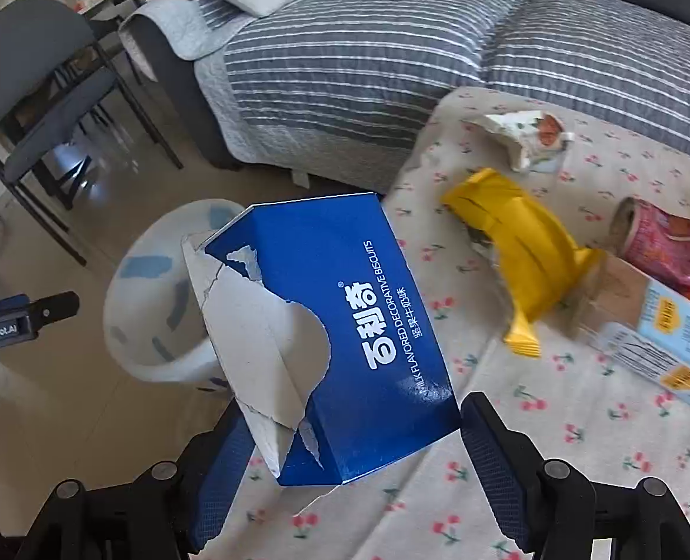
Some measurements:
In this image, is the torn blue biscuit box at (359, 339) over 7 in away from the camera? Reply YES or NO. NO
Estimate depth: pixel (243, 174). 35.8 in
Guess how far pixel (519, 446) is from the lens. 3.0 in
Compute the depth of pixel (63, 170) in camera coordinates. 61.9 in
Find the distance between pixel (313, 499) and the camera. 6.7 in
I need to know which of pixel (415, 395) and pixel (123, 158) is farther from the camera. Pixel (123, 158)
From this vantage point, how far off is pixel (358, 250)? 4.3 in
